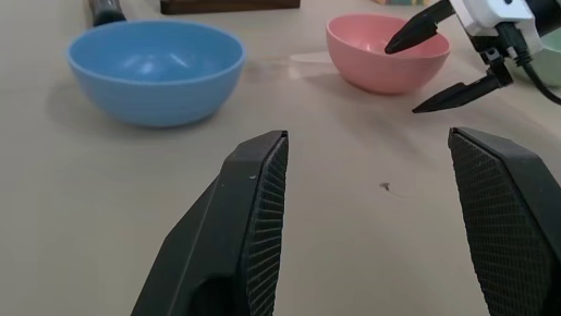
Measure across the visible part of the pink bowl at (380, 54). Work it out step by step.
Actual size ≈ 11.7 cm
Endpoints: (330, 54), (448, 54)
Size in the image = 448 − 330 = 118 px
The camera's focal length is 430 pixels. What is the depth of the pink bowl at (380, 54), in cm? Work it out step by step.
Distance from the camera = focal length × actual size / size in the image = 430 × 11.7 / 118 = 42.6 cm
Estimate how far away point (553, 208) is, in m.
0.066
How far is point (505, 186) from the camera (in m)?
0.072
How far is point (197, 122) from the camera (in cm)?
36.3
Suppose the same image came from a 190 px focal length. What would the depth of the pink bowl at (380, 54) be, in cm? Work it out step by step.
Distance from the camera = focal length × actual size / size in the image = 190 × 11.7 / 118 = 18.8 cm
